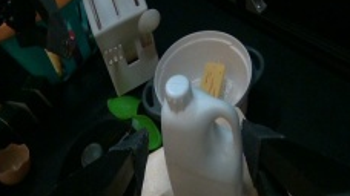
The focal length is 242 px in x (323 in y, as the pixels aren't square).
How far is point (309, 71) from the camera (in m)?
0.302
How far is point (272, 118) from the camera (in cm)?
27.8
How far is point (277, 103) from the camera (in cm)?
28.7
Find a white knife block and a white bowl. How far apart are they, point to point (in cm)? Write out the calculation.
White knife block: pixel (118, 19), depth: about 26.9 cm
White bowl: pixel (194, 56), depth: about 30.5 cm
Difference across the image: about 8.9 cm
Depth difference = 30.5 - 26.9 = 3.6 cm
Distance = sqrt(difference across the image^2 + depth difference^2) = sqrt(8.9^2 + 3.6^2) = 9.6 cm
